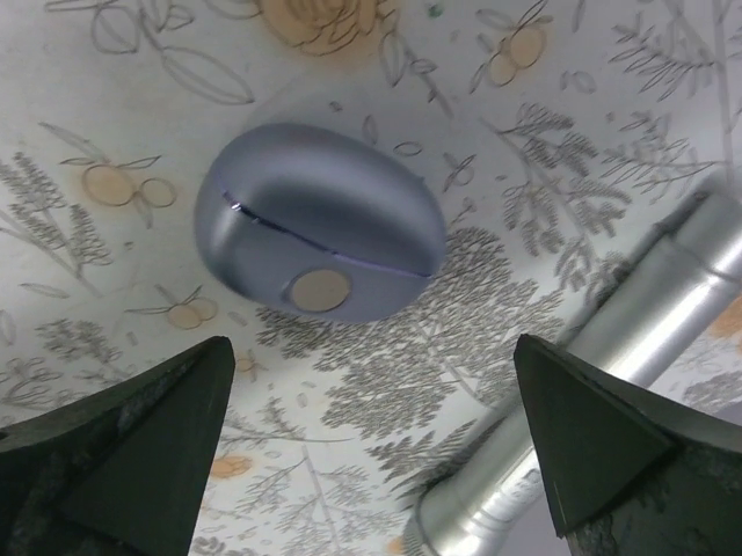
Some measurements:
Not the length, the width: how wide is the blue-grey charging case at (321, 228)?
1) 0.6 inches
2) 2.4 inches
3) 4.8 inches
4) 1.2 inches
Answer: 2) 2.4 inches
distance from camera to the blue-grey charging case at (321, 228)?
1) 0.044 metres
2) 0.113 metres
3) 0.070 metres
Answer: 2) 0.113 metres
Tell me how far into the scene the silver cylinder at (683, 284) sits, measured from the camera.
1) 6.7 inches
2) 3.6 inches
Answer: 1) 6.7 inches
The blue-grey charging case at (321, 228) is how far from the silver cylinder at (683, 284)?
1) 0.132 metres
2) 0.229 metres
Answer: 1) 0.132 metres
